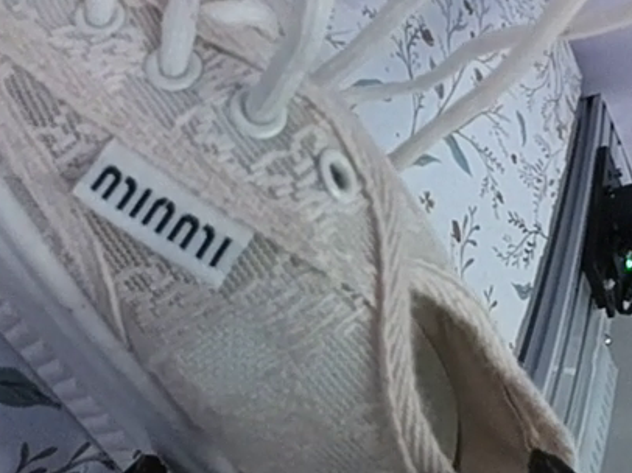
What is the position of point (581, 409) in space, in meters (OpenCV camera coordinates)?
(0.183, 0.123, 0.326)

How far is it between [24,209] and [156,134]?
0.076 ft

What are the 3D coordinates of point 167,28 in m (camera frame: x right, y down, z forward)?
(-0.024, -0.033, 0.078)

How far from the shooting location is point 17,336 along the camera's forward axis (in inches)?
4.00

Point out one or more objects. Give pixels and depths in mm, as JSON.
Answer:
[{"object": "white label", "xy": [161, 212], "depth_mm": 72}]

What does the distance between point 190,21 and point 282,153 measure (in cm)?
2.7

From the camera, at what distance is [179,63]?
0.255ft

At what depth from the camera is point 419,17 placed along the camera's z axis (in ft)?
0.88

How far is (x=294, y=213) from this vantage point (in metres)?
0.08

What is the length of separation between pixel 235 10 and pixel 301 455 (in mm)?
78

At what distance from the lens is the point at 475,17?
32.7 cm

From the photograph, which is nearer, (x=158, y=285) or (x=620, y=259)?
(x=158, y=285)

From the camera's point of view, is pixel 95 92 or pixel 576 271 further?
pixel 576 271

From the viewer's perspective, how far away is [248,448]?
0.272ft

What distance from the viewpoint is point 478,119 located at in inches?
11.47

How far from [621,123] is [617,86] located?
0.05m

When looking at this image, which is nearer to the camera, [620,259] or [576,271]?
[576,271]

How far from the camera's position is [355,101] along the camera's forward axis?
20.8cm
